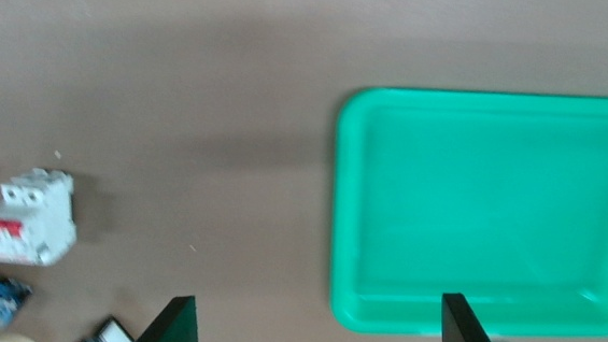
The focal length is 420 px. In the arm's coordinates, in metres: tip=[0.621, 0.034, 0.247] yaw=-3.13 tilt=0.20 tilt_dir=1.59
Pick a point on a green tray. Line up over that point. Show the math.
Green tray: pixel (529, 204)
Spot straight below the gripper: (331, 132)
Error right in the picture ≈ 0.203 m
Error up in the picture ≈ -0.081 m
Picture right, in the arm's axes = (cos(yaw), sin(yaw)) = (cos(-3.13), sin(-3.13)) = (-1.000, -0.012)
Picture up, in the arm's axes = (-sin(yaw), cos(yaw)) = (0.012, -1.000)
Move = error right × picture right + error up × picture up = 0.203 × (-1.000, -0.012) + (-0.081) × (0.012, -1.000) = (-0.204, 0.079) m
Goal = tip + move = (0.621, 0.034) + (-0.204, 0.079) = (0.417, 0.113) m
Distance to move = √((-0.204)² + 0.079²) = 0.219 m
Lined up before the move (within 0.02 m)? 0.219 ≥ 0.02, so no
